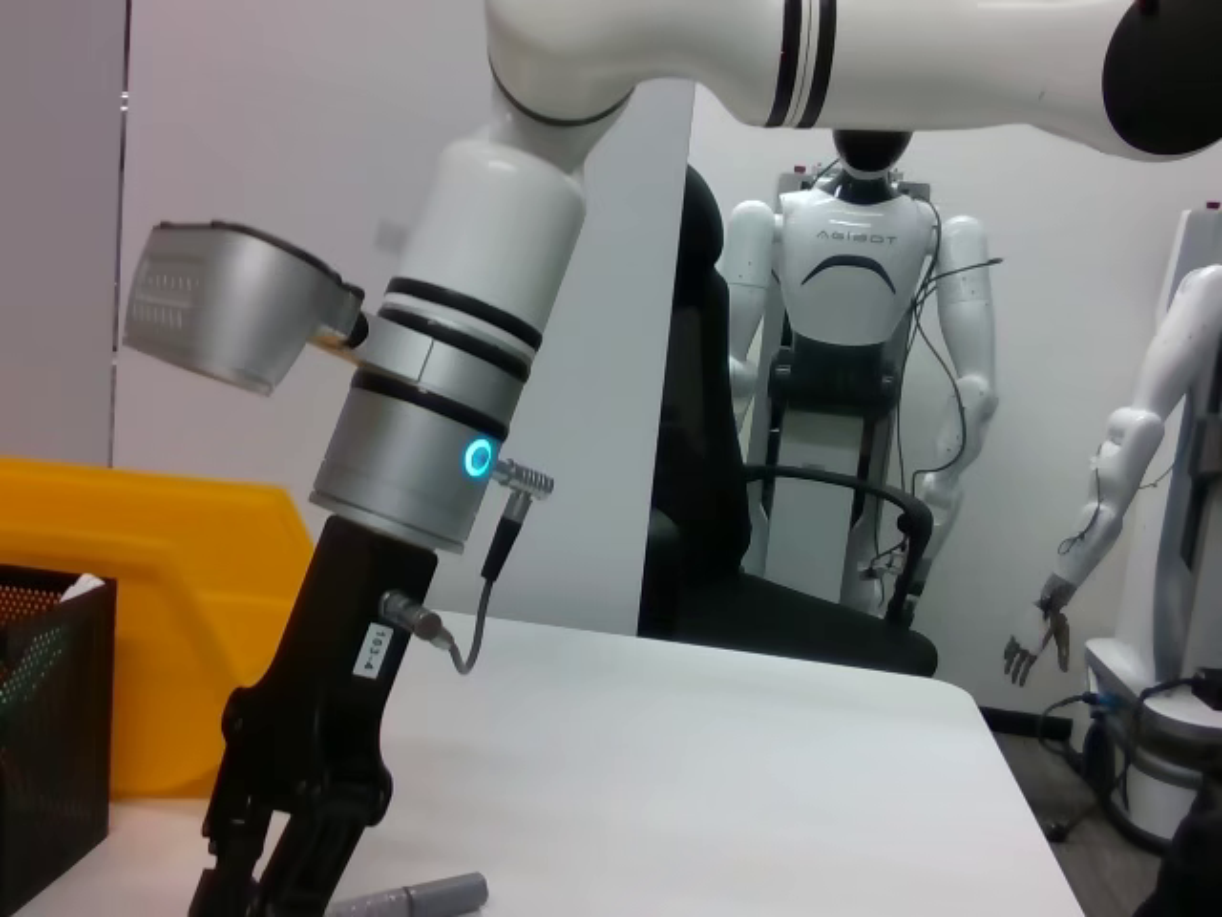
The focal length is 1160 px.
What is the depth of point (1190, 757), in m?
2.28
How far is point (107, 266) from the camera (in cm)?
82.6
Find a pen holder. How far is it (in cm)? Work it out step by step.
Position in the image: (58, 644)
Edge pixels: (58, 574), (58, 875)
Apparent size = 875 − 574 = 301 px
Physical size ≈ 11.6 cm
Distance from the camera = focal length × physical size / apparent size = 1160 × 11.6 / 301 = 44.7 cm
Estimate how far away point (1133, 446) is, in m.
2.29
